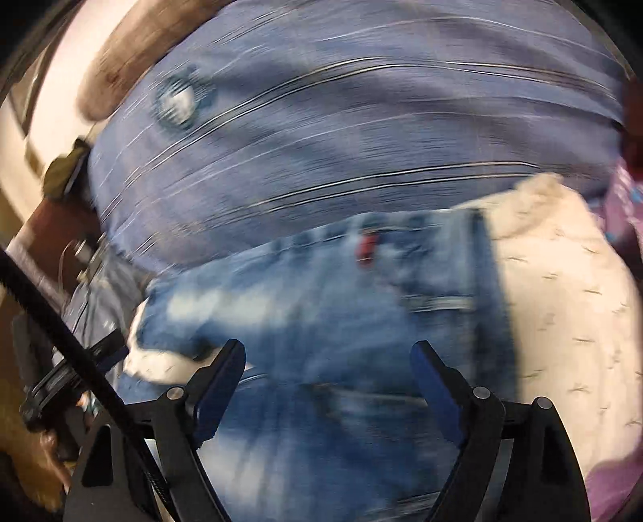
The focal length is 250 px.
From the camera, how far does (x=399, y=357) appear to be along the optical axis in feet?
0.628

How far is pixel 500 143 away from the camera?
20.2cm

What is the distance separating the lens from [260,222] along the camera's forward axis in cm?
36.8

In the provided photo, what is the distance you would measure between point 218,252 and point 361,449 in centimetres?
39.1

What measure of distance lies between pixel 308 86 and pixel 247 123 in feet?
0.331

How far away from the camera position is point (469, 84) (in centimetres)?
17.0

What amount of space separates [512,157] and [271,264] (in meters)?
0.341

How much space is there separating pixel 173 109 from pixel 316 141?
0.853ft

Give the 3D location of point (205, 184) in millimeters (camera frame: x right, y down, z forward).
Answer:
(-193, -141, 355)

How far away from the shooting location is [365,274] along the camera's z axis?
248 millimetres

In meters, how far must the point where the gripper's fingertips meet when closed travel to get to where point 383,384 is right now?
0.096

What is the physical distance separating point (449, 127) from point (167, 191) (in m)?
0.467

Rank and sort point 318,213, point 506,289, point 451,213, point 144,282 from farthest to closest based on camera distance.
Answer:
point 144,282, point 318,213, point 451,213, point 506,289

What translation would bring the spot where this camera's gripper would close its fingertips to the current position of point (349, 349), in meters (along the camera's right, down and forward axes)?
(0.024, 0.036, 0.088)

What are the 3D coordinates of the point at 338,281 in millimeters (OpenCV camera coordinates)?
(17, 11, 258)

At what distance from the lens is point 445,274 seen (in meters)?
0.210

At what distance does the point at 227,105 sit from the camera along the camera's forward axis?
0.883 feet

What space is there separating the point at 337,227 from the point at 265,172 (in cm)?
13.2

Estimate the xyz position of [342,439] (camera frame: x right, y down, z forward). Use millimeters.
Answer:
(17, 143, 172)

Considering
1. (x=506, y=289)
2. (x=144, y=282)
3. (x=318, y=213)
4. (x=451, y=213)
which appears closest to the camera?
(x=506, y=289)

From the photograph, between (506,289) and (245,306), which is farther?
(245,306)

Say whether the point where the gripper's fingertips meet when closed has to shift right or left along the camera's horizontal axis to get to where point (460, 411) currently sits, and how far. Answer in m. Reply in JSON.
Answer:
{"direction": "right", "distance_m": 0.043}

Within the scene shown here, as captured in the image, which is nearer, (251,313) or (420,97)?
(420,97)

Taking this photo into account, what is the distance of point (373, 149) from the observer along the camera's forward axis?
26.2 centimetres

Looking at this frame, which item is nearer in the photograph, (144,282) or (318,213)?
(318,213)

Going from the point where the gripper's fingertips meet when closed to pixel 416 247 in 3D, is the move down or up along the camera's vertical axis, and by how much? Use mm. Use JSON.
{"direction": "up", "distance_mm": 60}

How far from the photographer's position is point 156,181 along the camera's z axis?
37.6 centimetres
